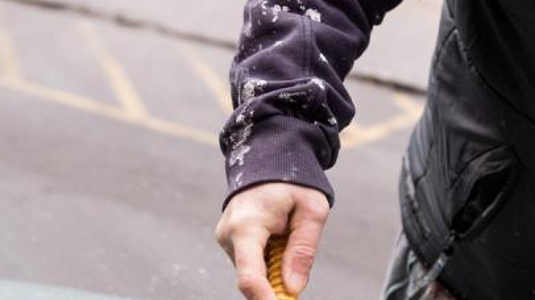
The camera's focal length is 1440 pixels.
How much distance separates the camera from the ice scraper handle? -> It's about 1.3 m away.
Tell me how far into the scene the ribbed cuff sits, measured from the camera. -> 1.3 m from the camera.
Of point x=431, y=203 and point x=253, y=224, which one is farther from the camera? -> Point x=431, y=203 is deeper.
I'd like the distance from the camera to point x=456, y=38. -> Approximately 1.6 m.
